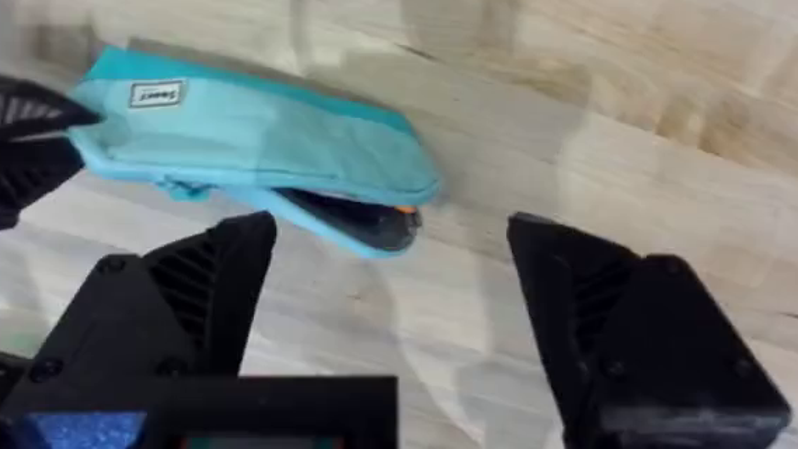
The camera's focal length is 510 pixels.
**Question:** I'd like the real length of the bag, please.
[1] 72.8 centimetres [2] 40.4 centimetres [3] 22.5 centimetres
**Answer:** [3] 22.5 centimetres

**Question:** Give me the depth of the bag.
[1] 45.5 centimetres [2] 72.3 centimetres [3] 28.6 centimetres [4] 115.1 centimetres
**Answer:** [3] 28.6 centimetres

